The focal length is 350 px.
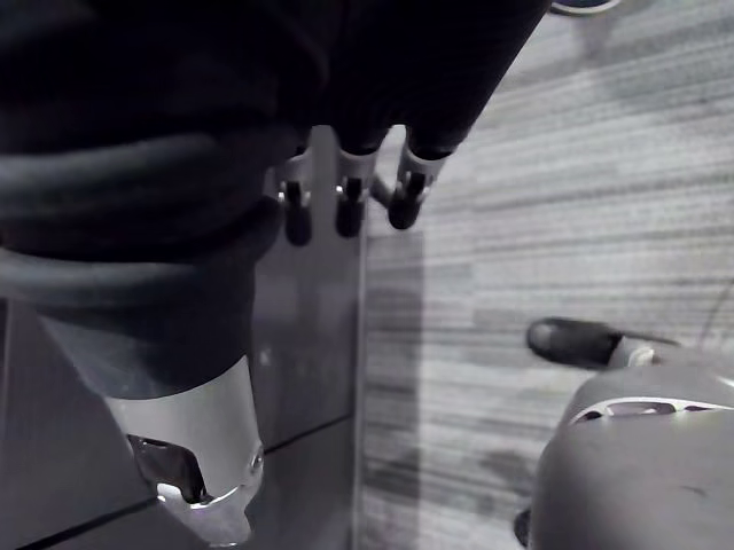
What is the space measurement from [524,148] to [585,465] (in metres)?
0.541

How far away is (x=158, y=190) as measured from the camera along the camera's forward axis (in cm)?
4.5

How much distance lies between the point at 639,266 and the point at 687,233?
7.0 cm

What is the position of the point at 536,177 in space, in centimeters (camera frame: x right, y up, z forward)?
(28.2, 17.3, 54.6)

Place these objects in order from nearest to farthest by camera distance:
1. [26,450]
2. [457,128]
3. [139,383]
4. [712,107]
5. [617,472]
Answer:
[139,383], [457,128], [617,472], [26,450], [712,107]

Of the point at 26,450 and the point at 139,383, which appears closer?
the point at 139,383

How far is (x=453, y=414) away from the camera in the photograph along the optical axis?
572mm

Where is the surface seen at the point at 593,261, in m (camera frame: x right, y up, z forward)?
(0.345, 0.036, 0.506)

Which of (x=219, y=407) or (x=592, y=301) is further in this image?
(x=592, y=301)

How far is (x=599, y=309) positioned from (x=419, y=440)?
35.1 cm

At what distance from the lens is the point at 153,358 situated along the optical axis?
0.200 feet

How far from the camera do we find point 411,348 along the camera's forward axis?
2.023 ft

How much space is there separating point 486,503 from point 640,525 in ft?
1.716

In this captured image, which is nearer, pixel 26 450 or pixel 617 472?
pixel 617 472

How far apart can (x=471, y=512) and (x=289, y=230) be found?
1.955ft

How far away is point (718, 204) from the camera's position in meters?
0.445

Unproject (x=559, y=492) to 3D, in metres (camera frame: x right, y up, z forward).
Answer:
(0.081, -0.083, 0.137)

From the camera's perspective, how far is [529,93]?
55.5cm

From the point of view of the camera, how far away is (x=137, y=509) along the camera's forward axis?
20.8 centimetres

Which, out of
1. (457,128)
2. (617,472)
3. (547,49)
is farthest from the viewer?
(547,49)

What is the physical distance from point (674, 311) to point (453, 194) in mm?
352

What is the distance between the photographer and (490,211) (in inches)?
22.32

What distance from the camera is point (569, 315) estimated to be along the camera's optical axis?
1.687 ft
